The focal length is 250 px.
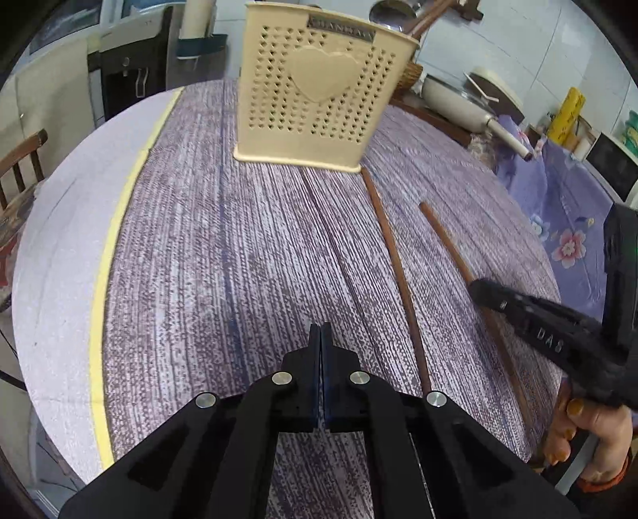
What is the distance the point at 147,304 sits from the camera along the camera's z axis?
0.116m

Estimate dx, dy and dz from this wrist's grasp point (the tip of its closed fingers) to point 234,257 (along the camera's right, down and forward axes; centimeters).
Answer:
(-5.4, -4.1, 1.9)

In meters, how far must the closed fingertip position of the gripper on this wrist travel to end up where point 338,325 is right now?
0.014

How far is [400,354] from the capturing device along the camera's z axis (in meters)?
0.137

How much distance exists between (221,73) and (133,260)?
88.7 cm

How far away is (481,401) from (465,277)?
0.357ft

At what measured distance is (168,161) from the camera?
0.193 metres

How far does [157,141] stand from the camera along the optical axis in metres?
0.211

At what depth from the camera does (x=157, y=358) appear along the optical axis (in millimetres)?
102

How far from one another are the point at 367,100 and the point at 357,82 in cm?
2.0

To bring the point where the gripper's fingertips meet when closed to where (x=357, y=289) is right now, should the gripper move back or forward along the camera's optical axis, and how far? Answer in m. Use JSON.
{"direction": "forward", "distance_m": 0.027}

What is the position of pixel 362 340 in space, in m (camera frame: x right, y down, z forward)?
(0.025, 0.042, 0.137)

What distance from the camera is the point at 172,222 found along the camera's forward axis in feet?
0.503

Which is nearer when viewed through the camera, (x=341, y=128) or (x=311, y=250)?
(x=311, y=250)

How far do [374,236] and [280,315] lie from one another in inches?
3.95

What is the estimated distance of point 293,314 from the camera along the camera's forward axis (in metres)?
0.137

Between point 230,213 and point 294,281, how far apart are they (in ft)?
0.240

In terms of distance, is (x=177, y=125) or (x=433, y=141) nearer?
(x=177, y=125)

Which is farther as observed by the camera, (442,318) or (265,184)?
(265,184)

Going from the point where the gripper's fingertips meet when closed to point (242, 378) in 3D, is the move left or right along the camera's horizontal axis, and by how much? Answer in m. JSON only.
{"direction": "left", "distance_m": 0.039}

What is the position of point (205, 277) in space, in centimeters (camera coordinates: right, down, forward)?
(-6.9, 0.6, 13.6)

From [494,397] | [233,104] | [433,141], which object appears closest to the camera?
[494,397]

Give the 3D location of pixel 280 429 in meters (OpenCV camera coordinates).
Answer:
(-0.012, 0.050, 0.063)

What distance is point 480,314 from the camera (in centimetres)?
17.1

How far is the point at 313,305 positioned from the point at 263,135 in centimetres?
15.9

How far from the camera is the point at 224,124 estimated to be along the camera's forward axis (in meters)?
0.255

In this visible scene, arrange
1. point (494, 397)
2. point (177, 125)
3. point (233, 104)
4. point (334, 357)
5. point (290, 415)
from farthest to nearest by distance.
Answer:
1. point (233, 104)
2. point (177, 125)
3. point (494, 397)
4. point (334, 357)
5. point (290, 415)
